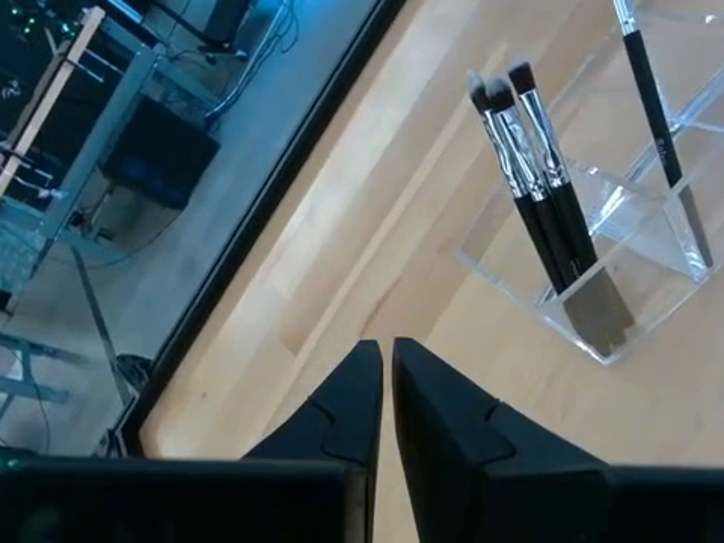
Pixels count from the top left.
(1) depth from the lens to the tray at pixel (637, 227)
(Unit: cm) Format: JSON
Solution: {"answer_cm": 25.3}
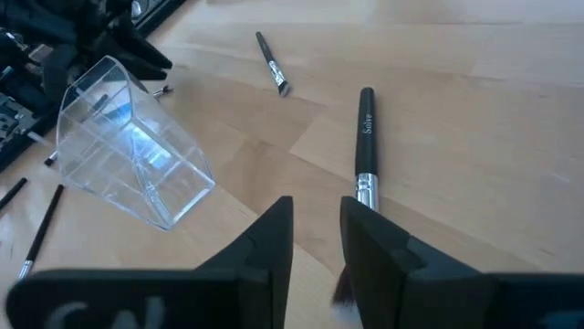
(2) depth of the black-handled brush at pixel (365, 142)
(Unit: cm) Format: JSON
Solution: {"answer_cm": 17.6}
